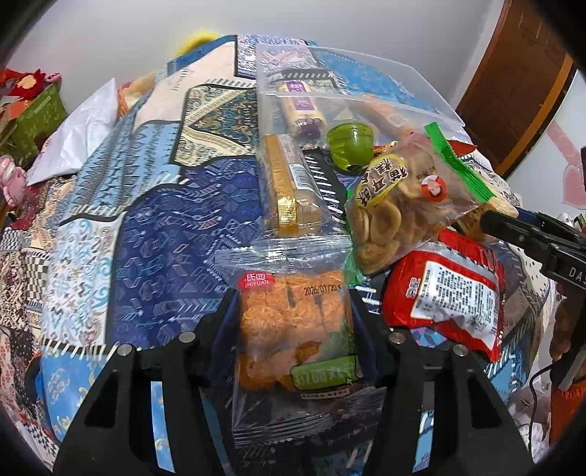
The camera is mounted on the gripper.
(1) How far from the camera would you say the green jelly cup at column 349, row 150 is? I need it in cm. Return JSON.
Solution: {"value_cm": 20.1}
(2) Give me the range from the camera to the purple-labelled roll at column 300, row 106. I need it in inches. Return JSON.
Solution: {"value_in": 7.1}
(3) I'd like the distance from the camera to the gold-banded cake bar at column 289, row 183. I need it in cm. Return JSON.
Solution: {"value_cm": 14.2}
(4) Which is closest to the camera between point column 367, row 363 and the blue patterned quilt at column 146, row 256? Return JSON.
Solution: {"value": "point column 367, row 363"}
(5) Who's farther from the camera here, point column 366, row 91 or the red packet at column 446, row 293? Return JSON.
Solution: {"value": "point column 366, row 91"}
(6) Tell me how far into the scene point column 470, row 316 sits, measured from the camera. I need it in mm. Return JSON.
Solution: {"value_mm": 104}
